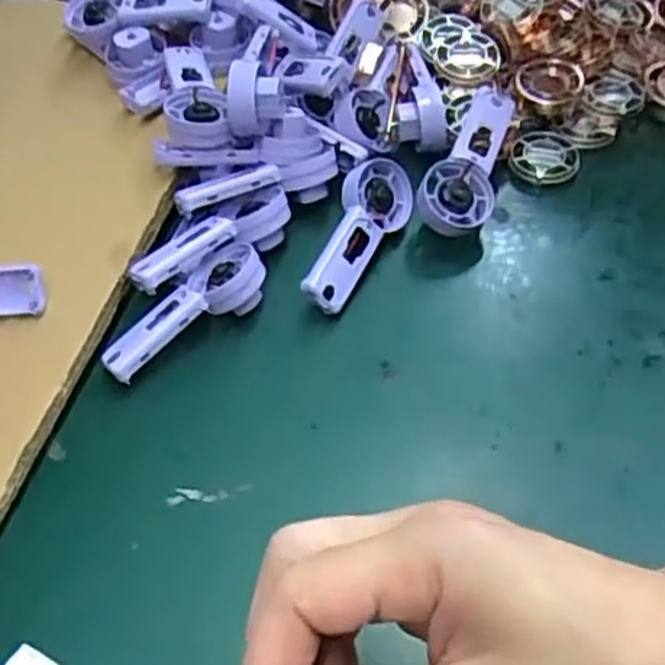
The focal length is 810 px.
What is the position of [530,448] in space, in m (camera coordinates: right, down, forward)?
(0.090, 0.052, 0.370)

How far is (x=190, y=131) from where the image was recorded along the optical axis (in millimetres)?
431

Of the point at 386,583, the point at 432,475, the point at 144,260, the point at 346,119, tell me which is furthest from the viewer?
the point at 346,119

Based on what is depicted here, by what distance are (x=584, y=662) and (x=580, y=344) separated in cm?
22.8

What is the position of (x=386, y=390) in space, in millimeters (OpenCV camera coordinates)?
(26, 28, 395)

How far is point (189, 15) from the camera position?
481mm

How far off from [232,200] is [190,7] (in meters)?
0.134

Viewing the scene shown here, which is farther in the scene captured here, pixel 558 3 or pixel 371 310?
pixel 558 3

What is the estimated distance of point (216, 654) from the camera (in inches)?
12.76

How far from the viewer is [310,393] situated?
0.391 metres

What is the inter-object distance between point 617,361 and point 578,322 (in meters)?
0.028

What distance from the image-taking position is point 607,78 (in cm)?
49.3

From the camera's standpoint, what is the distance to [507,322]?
16.31 inches

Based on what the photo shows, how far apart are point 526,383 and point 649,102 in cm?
21.1

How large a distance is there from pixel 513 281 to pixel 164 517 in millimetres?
216

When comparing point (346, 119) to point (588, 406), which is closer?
point (588, 406)

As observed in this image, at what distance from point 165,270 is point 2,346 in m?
0.087

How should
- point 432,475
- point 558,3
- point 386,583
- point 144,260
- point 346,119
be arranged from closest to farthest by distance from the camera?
point 386,583, point 432,475, point 144,260, point 346,119, point 558,3

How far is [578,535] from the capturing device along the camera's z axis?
1.130ft

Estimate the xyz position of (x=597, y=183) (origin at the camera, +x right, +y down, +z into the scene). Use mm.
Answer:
(151, -85, 467)

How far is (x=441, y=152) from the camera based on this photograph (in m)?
0.481

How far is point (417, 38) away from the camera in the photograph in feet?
1.705

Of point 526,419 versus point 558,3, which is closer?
point 526,419
